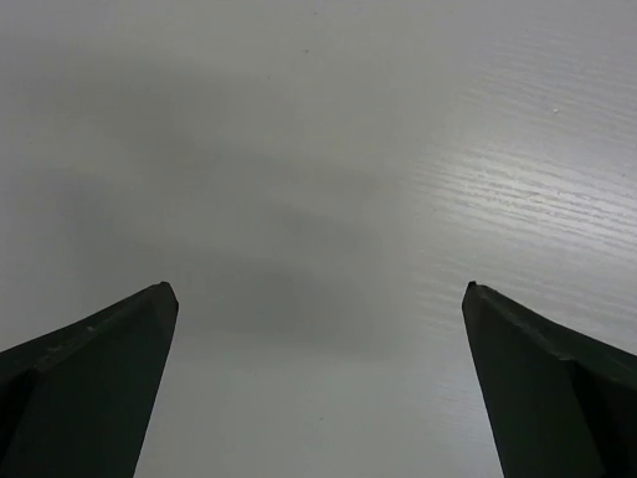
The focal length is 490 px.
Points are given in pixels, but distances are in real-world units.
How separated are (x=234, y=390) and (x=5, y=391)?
0.595ft

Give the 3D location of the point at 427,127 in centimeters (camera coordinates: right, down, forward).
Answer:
(5.1, -5.2, 22.5)

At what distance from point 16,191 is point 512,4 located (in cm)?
25.4

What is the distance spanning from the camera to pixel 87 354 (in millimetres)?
102

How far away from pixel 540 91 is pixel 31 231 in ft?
0.84

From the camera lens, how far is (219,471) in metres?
0.26

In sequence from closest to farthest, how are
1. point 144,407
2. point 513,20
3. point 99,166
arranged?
point 144,407
point 513,20
point 99,166

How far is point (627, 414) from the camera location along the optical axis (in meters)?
0.06

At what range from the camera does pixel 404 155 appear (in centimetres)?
22.8

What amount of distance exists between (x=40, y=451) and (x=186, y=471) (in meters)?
0.20

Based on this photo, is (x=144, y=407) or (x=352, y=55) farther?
(x=352, y=55)

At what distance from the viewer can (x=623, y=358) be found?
0.09m

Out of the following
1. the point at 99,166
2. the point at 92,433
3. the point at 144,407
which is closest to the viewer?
the point at 92,433

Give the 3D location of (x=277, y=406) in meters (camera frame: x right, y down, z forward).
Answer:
(-0.021, 0.086, 0.250)

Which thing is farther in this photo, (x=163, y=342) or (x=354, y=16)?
(x=354, y=16)

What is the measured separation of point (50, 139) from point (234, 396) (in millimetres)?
157

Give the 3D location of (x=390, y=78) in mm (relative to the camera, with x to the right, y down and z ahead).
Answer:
(33, -74, 223)

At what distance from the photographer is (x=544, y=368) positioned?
91 mm

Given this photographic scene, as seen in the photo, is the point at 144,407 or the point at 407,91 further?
the point at 407,91

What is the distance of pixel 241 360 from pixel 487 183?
5.88 inches

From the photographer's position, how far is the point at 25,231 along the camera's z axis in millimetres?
249

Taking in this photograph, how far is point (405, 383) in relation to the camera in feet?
0.80

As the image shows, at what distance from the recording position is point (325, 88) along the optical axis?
226 millimetres
